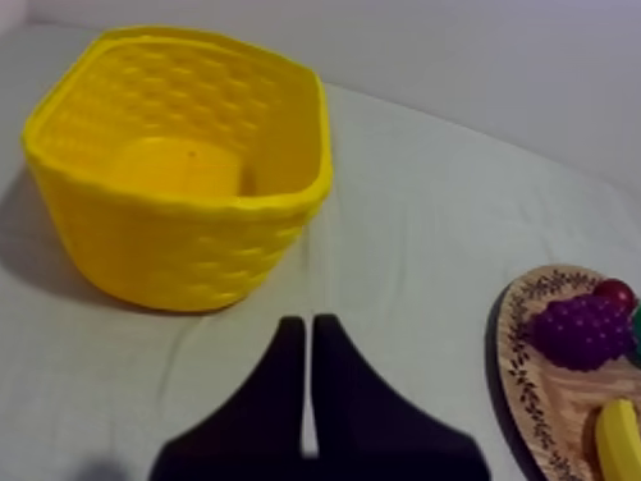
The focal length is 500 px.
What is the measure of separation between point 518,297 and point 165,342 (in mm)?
314

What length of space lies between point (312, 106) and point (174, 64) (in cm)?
14.7

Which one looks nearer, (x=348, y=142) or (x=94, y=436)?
(x=94, y=436)

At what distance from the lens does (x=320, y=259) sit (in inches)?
16.77

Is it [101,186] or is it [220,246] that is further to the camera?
[220,246]

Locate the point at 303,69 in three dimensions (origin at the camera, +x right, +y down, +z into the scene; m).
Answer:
(-0.014, -0.149, 0.414)

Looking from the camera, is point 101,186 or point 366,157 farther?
point 366,157

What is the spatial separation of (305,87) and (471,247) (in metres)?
0.238

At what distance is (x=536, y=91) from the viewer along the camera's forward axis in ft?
2.263

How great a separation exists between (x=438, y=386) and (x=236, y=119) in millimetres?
302

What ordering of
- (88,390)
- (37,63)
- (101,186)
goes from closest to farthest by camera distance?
1. (101,186)
2. (88,390)
3. (37,63)

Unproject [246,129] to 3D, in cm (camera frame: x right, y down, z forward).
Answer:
(-7.1, -10.6, 46.4)

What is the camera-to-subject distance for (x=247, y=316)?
357mm

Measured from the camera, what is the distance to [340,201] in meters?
0.501

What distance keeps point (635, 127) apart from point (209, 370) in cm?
77.8

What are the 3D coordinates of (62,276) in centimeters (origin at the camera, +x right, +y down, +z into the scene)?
(-19.2, 2.7, 33.3)

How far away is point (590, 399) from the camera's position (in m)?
0.372

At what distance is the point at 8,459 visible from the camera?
0.220m

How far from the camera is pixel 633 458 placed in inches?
11.70

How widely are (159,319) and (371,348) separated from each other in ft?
0.515

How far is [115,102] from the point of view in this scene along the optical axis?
404mm

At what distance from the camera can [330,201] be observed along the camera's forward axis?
0.497 m

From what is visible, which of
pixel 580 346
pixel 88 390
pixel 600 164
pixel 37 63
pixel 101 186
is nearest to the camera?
pixel 101 186
